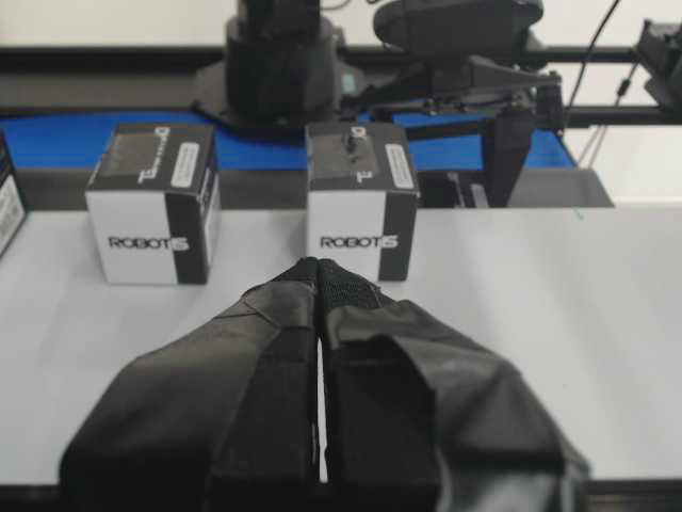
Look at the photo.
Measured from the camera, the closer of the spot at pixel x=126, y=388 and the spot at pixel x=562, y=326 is the spot at pixel x=126, y=388.
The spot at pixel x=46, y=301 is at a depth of 31.0 cm.
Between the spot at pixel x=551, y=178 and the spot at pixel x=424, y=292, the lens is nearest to the spot at pixel x=424, y=292.
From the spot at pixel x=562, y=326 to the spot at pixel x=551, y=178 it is 32.9 cm.
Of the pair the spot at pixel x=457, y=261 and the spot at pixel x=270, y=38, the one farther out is the spot at pixel x=270, y=38.
